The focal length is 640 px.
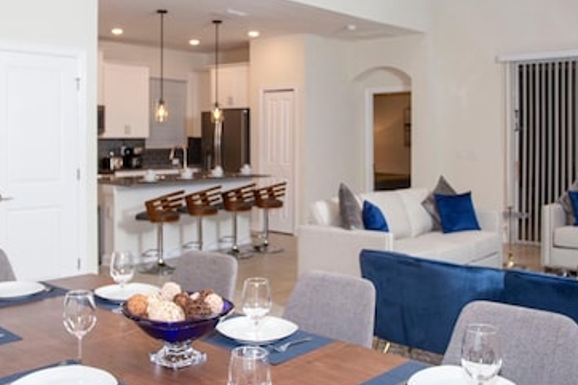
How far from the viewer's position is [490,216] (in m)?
6.38

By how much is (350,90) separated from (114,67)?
337 centimetres

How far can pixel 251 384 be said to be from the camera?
1.27m

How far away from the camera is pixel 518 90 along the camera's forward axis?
331 inches

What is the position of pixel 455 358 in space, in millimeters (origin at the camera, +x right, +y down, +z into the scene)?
(488, 484, 1957)

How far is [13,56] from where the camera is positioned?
15.4 ft

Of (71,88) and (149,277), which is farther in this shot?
(149,277)

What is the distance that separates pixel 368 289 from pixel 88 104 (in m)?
3.75

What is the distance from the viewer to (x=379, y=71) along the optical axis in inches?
362

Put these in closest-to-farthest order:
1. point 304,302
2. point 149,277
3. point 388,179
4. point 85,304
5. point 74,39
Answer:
point 85,304 < point 304,302 < point 74,39 < point 149,277 < point 388,179

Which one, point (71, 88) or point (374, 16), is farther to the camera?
point (374, 16)

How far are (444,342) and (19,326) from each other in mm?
2177

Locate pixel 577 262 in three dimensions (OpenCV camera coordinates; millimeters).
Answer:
(2793, 669, 6469)

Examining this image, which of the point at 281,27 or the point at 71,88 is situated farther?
the point at 281,27

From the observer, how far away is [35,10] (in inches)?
190

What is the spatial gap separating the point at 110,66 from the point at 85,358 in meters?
7.32

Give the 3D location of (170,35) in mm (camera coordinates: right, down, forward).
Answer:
(-1626, -2140, 8547)

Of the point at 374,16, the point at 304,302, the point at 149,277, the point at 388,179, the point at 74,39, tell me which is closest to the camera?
the point at 304,302

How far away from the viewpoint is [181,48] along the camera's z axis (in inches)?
392

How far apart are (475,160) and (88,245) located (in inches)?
209

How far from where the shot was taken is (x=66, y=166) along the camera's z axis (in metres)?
5.18

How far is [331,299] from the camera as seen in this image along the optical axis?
234cm

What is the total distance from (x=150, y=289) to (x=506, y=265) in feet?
17.7
